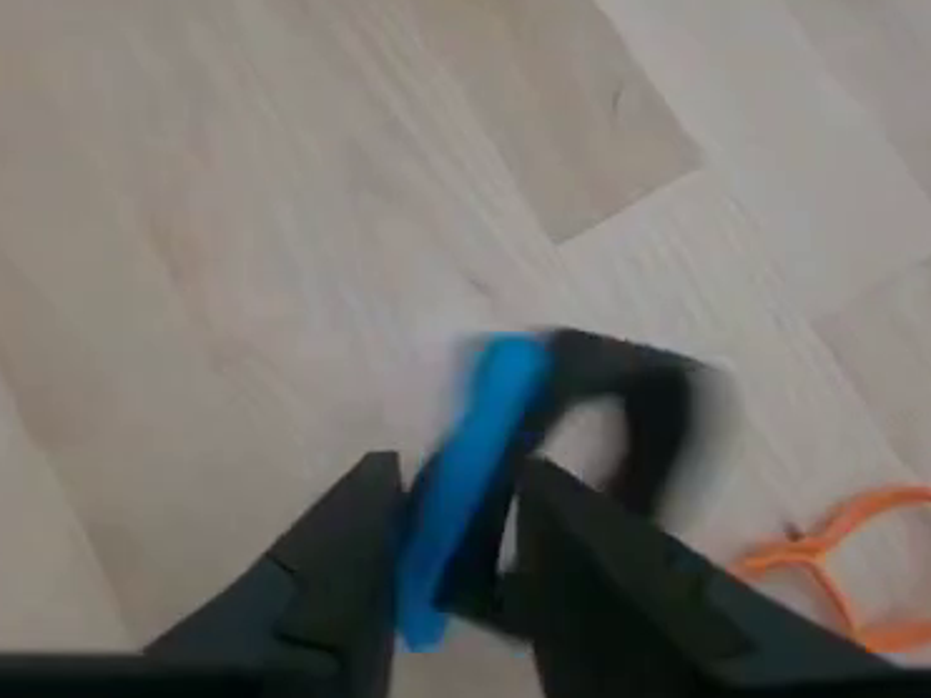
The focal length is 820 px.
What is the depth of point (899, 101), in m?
0.222
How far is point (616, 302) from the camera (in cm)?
21.1
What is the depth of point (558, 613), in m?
0.086
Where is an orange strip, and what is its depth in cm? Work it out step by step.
Pixel: (799, 553)
Endpoints: (836, 510), (911, 649)
Apparent size = √((911 - 836)² + (649 - 510)²) = 158 px
Actual size ≈ 3.6 cm
Distance from the camera = focal length × actual size / apparent size = 820 × 3.6 / 158 = 18.7 cm
